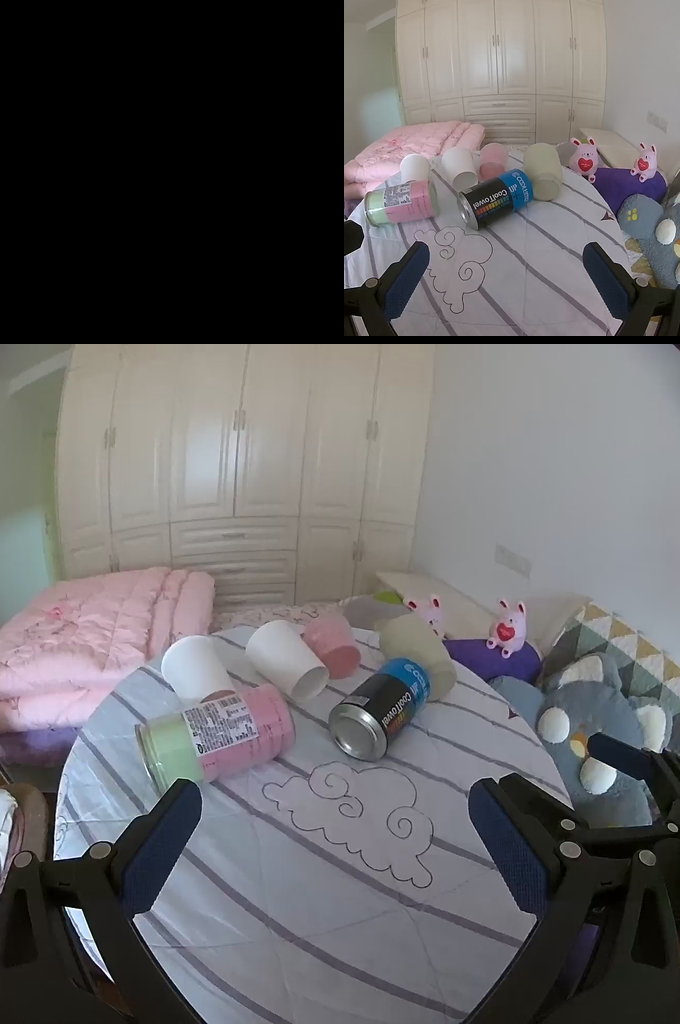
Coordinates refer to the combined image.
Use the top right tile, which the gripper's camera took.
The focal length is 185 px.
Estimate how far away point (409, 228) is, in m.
0.281
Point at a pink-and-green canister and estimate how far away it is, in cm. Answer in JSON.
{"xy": [403, 201], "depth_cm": 26.3}
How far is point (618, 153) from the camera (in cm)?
107.8
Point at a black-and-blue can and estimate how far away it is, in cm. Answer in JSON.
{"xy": [496, 197], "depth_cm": 26.6}
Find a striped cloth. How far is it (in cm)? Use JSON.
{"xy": [523, 285], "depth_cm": 19.9}
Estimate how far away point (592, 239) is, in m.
0.248
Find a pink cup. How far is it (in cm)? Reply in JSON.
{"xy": [492, 161], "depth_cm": 36.6}
